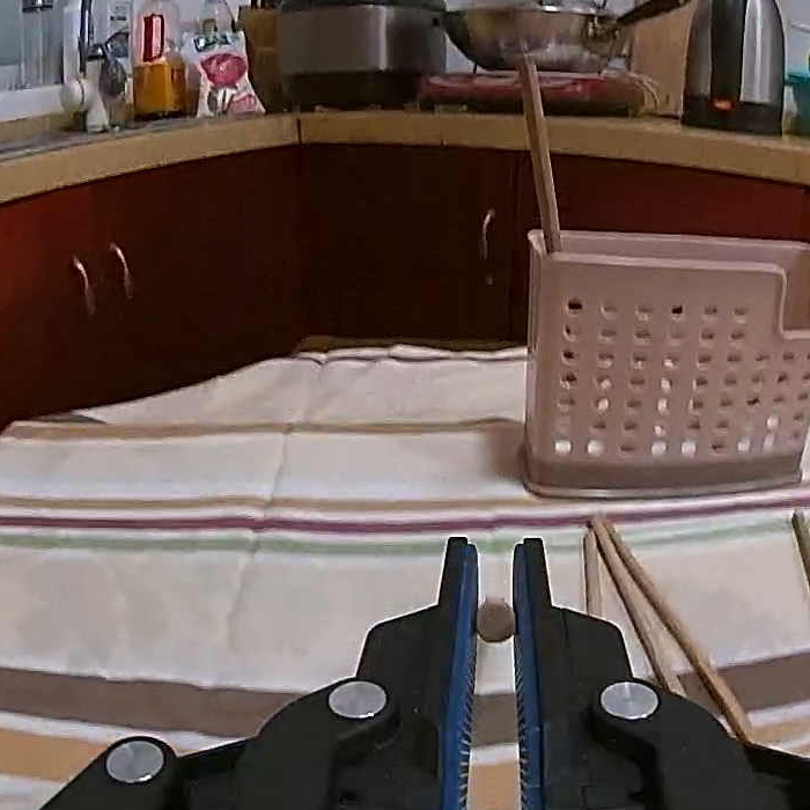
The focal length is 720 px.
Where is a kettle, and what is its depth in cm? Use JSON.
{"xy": [736, 32], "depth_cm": 82.2}
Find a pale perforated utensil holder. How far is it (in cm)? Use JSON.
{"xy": [678, 356], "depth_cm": 38.2}
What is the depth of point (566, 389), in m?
0.39
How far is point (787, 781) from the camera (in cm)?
6.4
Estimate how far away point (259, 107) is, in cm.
115.7
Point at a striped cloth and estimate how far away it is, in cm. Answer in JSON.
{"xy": [170, 566], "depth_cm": 33.8}
